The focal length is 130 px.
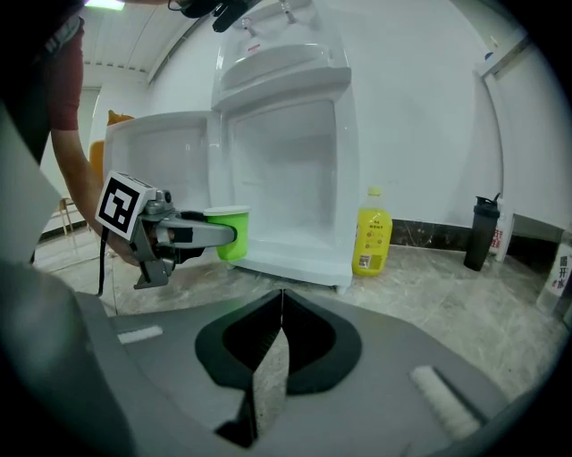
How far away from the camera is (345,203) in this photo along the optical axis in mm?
225

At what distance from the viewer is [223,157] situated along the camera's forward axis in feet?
0.94

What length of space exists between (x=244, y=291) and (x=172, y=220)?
0.631 feet

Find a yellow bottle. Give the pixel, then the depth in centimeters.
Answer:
[373,232], 25.2 centimeters

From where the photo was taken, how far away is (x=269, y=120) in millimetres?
279

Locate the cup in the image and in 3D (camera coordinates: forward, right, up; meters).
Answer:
(239, 245), at (0.202, -0.066, -0.034)

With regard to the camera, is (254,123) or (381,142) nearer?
(254,123)

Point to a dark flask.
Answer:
[478,234]

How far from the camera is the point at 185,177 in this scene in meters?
0.28

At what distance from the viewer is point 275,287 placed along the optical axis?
265 mm

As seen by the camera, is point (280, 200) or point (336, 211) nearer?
point (336, 211)

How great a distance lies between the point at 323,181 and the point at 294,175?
0.309ft

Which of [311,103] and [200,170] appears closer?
[311,103]

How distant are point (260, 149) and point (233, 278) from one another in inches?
14.92

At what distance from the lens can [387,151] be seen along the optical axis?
37.0 centimetres

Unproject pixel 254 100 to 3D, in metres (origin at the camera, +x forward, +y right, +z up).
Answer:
(0.232, -0.062, 0.273)

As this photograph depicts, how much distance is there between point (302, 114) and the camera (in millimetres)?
253

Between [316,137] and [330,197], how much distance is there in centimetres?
18.7

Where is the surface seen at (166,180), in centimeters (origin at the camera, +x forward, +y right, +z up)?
(26.0, -28.2, 10.6)

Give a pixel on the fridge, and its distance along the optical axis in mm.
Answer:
(286,178), 420 mm

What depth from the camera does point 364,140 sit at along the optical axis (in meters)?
0.39
